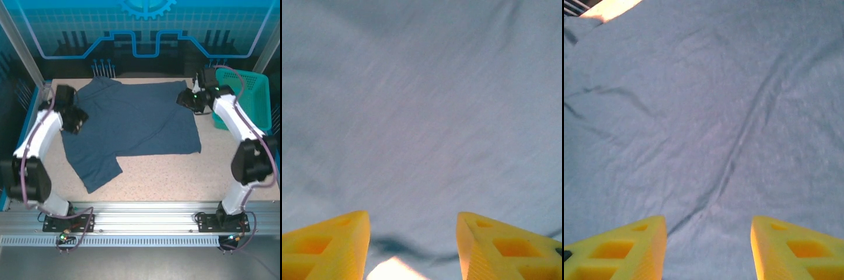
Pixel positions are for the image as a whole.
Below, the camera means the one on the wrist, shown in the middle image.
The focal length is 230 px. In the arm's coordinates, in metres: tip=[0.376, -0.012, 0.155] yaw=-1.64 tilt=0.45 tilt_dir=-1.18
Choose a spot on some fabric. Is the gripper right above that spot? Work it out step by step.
Fabric: pixel (410, 105)
Going straight down, the gripper lands at: (354, 137)
Gap right in the picture ≈ 0.058 m
Gap up in the picture ≈ 0.028 m
Picture right, in the arm's axes = (cos(yaw), sin(yaw)) = (cos(-1.64), sin(-1.64)) = (-0.069, -0.998)
Picture up, in the arm's axes = (-sin(yaw), cos(yaw)) = (0.998, -0.069)
Move = gap right * picture right + gap up * picture up = 0.058 * (-0.069, -0.998) + 0.028 * (0.998, -0.069) = (0.024, -0.060) m
Target = tip + move = (0.376, -0.012) + (0.024, -0.060) = (0.400, -0.072) m
Length of the move = sqrt(0.024^2 + (-0.060)^2) = 0.065 m
Lined up (within 0.02 m)? 0.065 >= 0.02, so no
